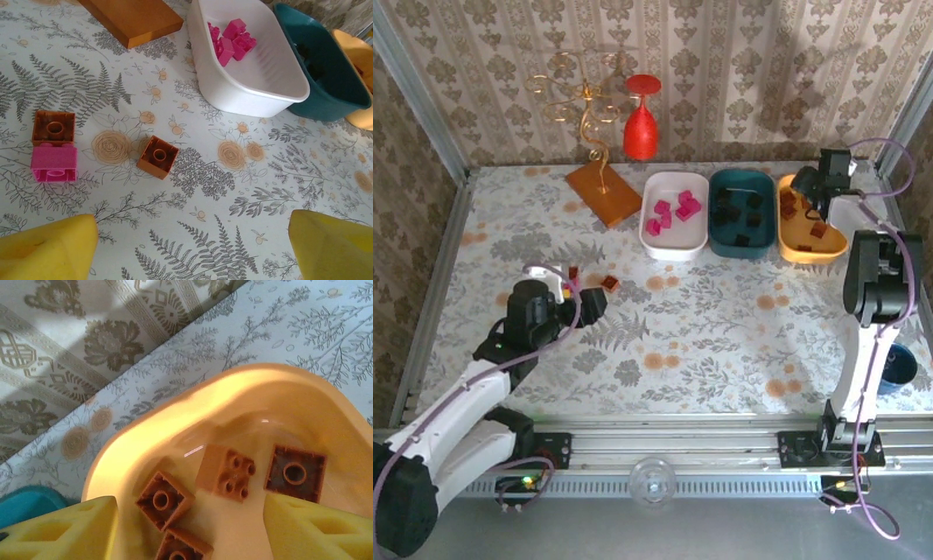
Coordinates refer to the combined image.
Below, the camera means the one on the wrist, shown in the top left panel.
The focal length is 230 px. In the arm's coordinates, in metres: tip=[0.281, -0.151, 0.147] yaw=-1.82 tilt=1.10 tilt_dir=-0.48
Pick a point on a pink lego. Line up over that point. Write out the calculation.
Pink lego: pixel (54, 164)
Spot straight below the gripper: (131, 259)
Error right in the image ~ -0.074 m
Error up in the image ~ 0.061 m
Image right, in the arm's axes = (cos(yaw), sin(yaw)) = (cos(-1.82), sin(-1.82)) = (-0.247, -0.969)
Image up, in the arm's axes = (-sin(yaw), cos(yaw)) = (0.969, -0.247)
Move = error right * image right + error up * image up = -0.074 * (-0.247, -0.969) + 0.061 * (0.969, -0.247) = (0.077, 0.057) m
Goal = tip + move = (0.281, -0.151) + (0.077, 0.057) = (0.358, -0.094) m
Distance to move = sqrt(0.077**2 + 0.057**2) = 0.096 m
Lined up already (within 0.02 m)? 0.096 >= 0.02, so no
